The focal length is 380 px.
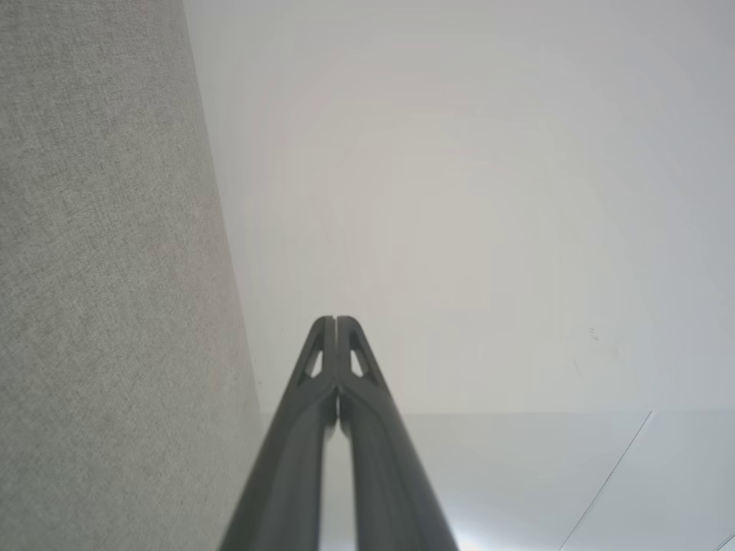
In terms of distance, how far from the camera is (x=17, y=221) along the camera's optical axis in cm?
13.7

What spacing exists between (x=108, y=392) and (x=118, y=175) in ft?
0.394

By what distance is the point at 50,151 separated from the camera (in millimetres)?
153

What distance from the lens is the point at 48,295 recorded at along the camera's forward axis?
15.2cm

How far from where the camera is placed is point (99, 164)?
0.184m

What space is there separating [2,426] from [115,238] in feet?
0.336

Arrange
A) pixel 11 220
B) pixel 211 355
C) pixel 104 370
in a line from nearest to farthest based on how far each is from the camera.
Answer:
pixel 11 220
pixel 104 370
pixel 211 355

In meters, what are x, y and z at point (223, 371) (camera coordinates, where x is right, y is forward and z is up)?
(-0.142, 0.361, -0.095)

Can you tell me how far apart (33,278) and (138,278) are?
0.074 metres

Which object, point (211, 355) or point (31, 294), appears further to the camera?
point (211, 355)

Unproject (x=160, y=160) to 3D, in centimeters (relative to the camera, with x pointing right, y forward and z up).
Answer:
(-14.5, 25.0, 8.0)

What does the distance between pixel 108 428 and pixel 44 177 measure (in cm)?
13.1

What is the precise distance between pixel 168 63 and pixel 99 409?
0.240m

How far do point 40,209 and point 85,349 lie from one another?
0.228 ft

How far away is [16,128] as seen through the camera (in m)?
0.135

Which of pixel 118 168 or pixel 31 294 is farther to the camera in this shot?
pixel 118 168

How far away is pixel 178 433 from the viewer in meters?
0.266

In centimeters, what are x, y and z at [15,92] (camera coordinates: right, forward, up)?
(-14.2, 13.5, 7.4)

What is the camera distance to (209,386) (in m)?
0.328

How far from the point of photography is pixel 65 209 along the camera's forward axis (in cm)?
16.1

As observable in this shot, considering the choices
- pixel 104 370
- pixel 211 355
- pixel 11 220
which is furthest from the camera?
pixel 211 355

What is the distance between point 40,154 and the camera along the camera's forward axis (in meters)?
0.148
